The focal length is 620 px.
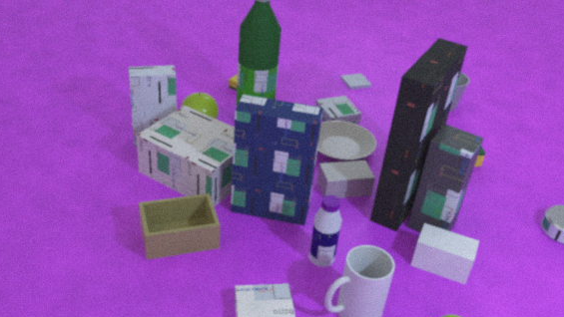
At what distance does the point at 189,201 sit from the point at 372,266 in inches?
13.78

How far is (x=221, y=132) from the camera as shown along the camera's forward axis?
1.228m

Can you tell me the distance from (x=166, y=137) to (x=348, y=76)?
61.9 cm

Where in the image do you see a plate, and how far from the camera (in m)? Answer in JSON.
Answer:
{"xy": [345, 141], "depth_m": 1.397}

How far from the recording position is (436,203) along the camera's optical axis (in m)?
1.119

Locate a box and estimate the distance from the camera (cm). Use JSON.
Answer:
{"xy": [338, 110], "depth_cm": 145.7}

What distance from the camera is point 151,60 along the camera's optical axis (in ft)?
5.378

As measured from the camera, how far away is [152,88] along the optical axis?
1.246 m

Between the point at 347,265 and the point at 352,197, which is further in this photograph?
the point at 352,197

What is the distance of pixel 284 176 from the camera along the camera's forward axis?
1.102 meters

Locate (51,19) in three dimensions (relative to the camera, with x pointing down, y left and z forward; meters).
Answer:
(-0.400, 0.663, 1.790)

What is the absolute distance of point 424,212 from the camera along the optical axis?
1142mm

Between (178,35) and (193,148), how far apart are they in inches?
27.36

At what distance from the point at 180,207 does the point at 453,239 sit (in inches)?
19.14

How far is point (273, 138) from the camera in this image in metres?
1.060

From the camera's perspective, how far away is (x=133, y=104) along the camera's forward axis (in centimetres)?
125.7

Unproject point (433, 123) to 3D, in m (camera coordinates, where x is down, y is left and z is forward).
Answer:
(-0.062, -0.268, 1.097)
